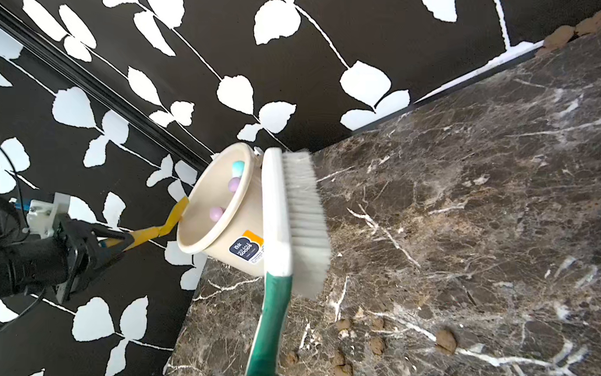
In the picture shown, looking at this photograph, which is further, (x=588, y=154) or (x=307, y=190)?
(x=588, y=154)

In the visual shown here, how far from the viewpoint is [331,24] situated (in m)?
0.526

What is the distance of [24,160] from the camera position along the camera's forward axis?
0.578 meters

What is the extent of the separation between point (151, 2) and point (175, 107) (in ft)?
0.794

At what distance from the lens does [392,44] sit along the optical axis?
538 mm

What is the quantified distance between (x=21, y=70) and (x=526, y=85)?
3.155 ft

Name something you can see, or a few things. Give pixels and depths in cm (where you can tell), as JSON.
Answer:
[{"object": "white-bristled brush", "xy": [297, 218], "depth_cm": 13.9}, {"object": "trowel", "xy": [152, 234]}, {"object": "bucket", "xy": [224, 228], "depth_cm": 43.7}]

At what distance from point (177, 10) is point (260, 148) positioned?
1.152 feet

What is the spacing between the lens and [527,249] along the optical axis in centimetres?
34.6

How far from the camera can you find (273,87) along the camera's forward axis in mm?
642

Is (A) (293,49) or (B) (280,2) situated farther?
(A) (293,49)

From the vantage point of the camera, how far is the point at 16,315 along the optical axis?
1.640ft

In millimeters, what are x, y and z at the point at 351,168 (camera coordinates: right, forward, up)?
(91, 594, 30)

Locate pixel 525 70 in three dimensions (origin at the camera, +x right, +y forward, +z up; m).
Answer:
(0.290, 0.470, 0.141)

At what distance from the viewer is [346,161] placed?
615mm

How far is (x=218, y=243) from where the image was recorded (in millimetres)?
466

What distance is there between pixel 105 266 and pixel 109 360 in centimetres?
43.8

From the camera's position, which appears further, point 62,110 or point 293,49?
point 62,110
